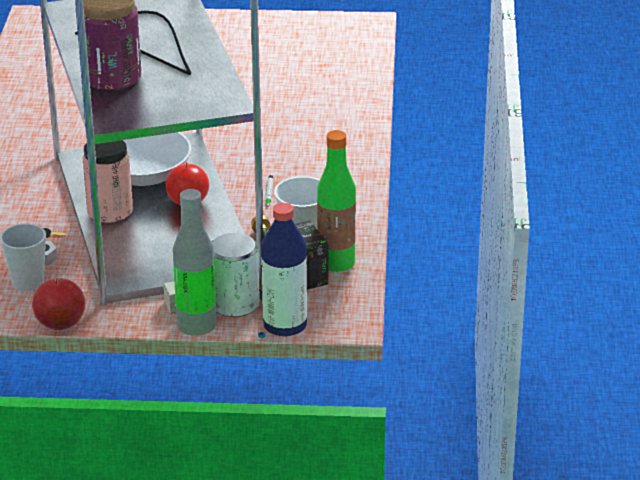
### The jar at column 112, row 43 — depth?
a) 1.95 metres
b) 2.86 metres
b)

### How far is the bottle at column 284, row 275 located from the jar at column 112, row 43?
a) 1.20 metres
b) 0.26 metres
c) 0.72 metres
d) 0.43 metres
d)

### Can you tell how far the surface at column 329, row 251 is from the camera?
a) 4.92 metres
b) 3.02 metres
b)

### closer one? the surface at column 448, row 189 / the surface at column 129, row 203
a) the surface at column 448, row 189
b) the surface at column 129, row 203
b)

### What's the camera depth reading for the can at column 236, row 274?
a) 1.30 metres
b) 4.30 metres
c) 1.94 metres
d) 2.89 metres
d)

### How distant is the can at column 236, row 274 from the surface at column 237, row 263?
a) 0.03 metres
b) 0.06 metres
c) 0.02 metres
c)

